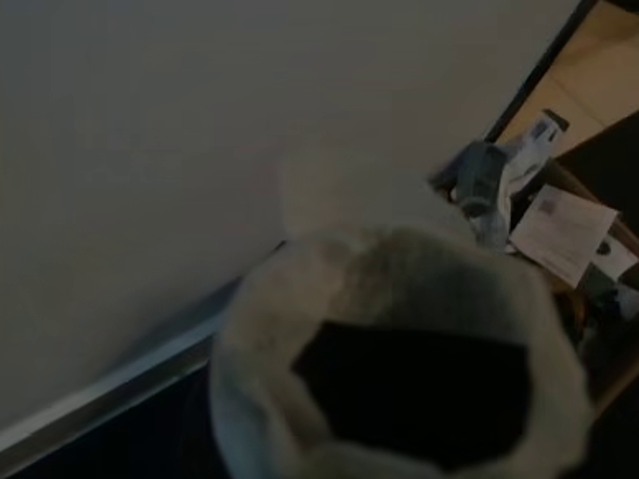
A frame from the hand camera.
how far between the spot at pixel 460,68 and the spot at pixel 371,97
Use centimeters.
approximately 10.9 centimeters
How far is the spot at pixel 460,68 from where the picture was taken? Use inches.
approximately 22.8 inches
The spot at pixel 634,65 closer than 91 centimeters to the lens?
no
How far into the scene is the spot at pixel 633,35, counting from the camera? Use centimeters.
approximately 125.6 centimeters
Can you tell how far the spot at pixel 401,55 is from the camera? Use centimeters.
approximately 49.3 centimeters
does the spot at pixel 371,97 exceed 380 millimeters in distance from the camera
yes
